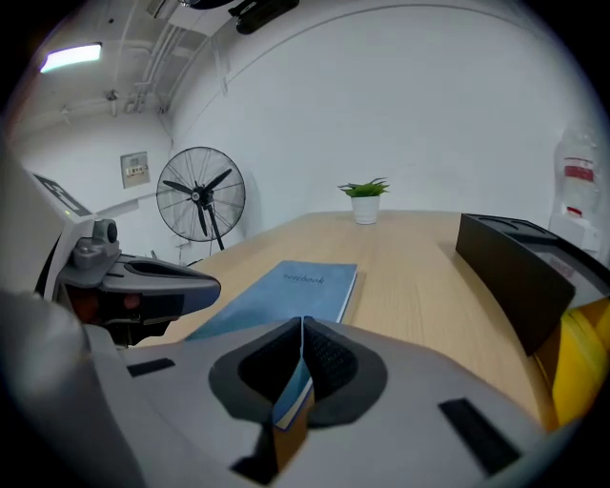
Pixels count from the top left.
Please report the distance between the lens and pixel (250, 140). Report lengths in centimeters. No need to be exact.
about 93 centimeters

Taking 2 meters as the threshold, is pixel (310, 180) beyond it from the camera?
nope

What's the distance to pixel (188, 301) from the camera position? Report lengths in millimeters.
about 97 millimeters

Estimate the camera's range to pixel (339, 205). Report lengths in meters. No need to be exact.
about 0.83 meters

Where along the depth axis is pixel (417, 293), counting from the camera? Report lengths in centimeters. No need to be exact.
about 15 centimeters

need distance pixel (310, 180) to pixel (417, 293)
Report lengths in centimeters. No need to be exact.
about 85 centimeters

